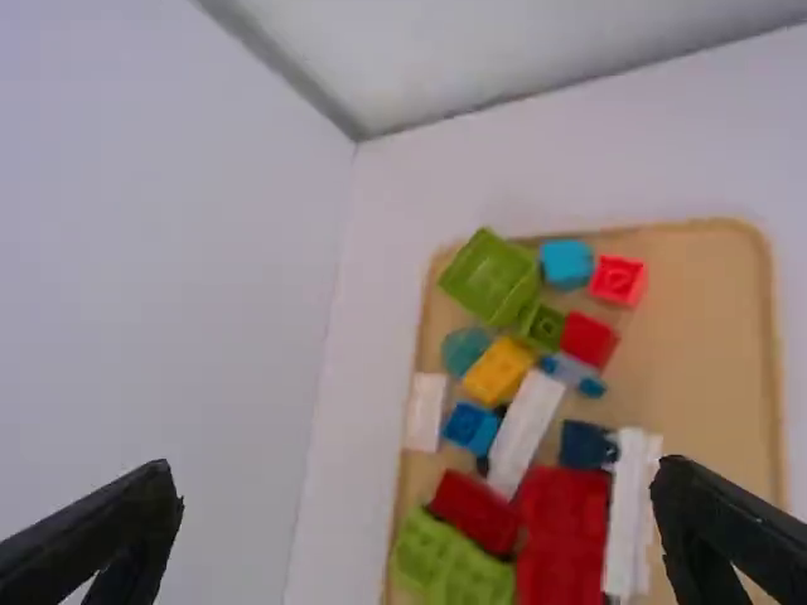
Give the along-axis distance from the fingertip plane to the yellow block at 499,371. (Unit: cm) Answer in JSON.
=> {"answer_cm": 25.3}
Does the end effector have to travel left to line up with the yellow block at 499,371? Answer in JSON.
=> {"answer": false}
